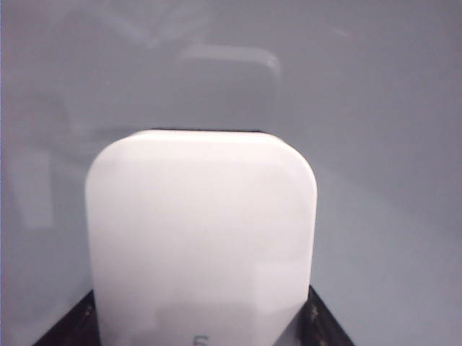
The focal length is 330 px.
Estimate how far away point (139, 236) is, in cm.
8.9
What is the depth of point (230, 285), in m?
0.093
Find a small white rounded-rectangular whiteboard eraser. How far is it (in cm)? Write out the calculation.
Pixel: (201, 215)
Opposite edges: (89, 237), (312, 237)
Apparent span = 312 - 89 = 223 px
Physical span ≈ 6.1 cm
Depth = focal length × physical span / apparent span = 330 × 6.1 / 223 = 9.0 cm
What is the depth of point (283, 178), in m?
0.089
